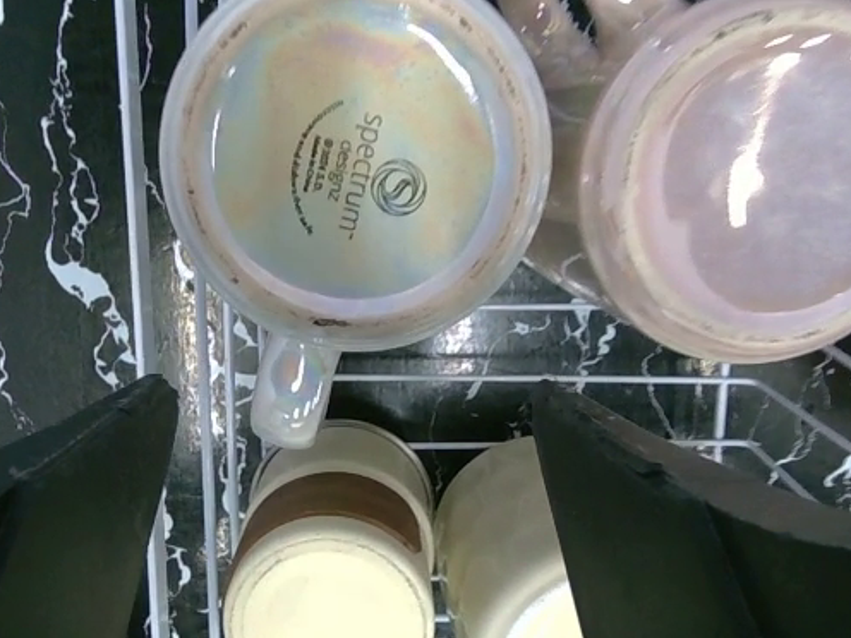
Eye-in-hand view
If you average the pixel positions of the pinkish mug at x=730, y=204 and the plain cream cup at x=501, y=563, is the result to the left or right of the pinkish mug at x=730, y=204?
left
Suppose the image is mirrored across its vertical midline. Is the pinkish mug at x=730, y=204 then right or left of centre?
left
